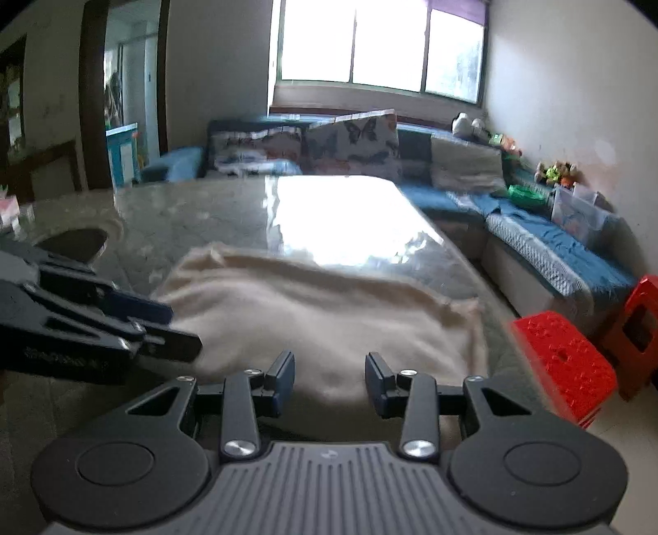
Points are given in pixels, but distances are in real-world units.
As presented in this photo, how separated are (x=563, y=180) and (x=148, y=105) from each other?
15.427 ft

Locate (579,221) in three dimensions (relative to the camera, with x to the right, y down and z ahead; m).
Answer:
(1.408, -0.364, 1.268)

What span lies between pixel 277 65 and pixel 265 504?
3.00 meters

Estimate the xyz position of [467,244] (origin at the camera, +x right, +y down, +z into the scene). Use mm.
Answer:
(773, -233, 1585)

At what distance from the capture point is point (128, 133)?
2537 mm

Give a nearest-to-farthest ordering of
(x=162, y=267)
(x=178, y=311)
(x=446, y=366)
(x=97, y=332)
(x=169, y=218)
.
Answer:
1. (x=97, y=332)
2. (x=446, y=366)
3. (x=178, y=311)
4. (x=162, y=267)
5. (x=169, y=218)

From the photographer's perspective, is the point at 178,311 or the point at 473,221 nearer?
the point at 178,311

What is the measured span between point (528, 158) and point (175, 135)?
273.0cm

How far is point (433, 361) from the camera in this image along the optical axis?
176mm

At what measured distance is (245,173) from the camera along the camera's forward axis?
1.60 meters

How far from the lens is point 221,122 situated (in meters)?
1.77

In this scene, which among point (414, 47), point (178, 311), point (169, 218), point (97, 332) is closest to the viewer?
point (97, 332)

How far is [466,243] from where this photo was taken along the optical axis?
5.200 feet

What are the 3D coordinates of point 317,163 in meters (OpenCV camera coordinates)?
(-0.077, -0.774, 1.832)

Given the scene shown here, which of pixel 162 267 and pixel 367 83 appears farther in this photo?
pixel 367 83

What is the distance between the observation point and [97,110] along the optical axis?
165.9 centimetres

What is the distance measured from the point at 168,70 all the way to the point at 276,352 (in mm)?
2355

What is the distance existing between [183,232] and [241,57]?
196.7 centimetres

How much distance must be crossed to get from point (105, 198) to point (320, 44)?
2.58 metres

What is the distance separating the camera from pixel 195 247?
33.9 centimetres

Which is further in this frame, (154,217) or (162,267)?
(154,217)

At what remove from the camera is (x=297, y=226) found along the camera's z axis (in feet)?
1.29

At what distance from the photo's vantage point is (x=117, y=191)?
54.7 centimetres
